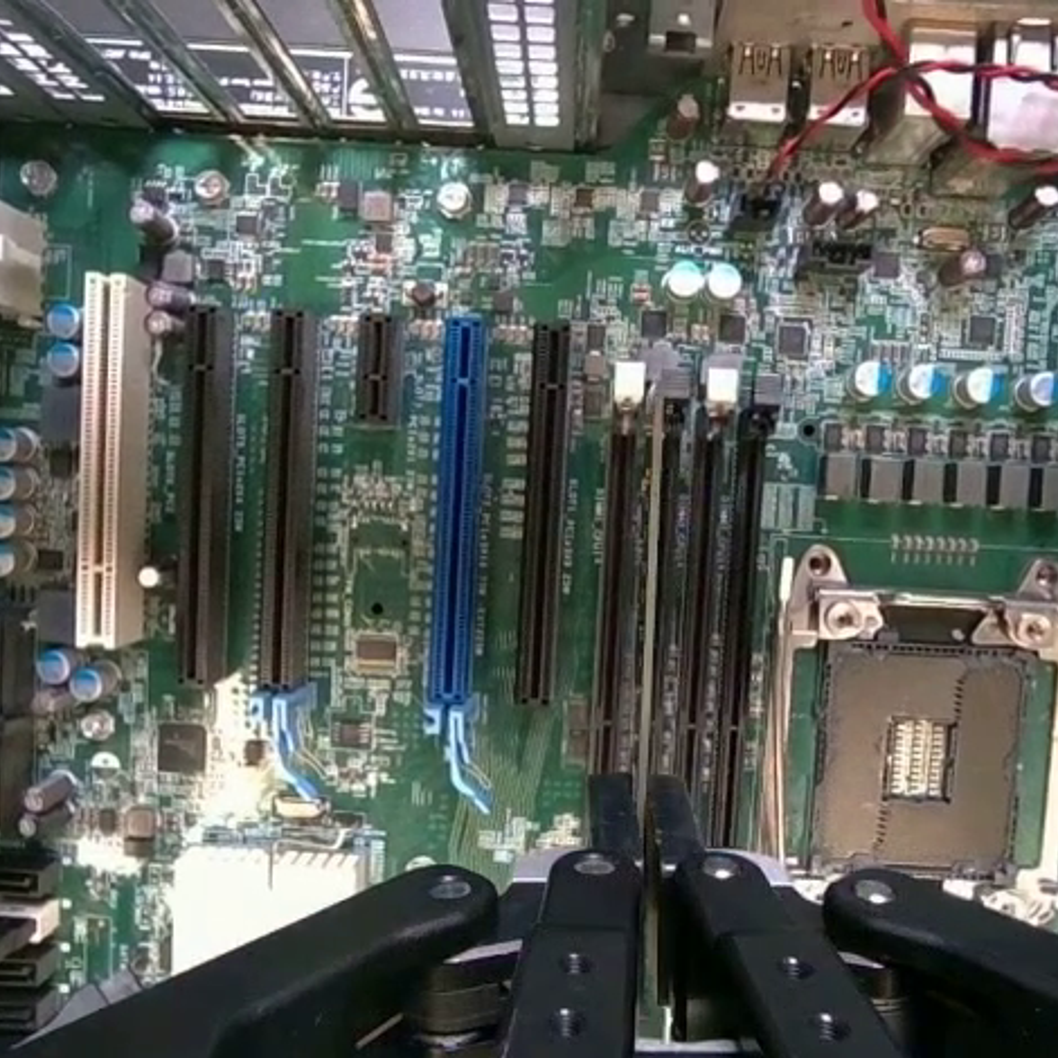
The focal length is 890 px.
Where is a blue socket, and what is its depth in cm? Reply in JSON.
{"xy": [455, 518], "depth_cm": 20.6}
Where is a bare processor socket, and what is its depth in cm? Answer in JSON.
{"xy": [928, 741], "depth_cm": 21.7}
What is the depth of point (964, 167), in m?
0.20
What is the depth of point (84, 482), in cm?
19.7
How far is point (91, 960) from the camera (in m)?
0.22
